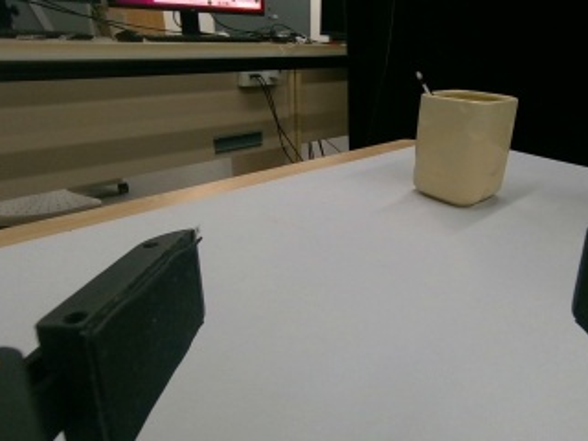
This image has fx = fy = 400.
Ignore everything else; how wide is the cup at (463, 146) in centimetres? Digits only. 9.5
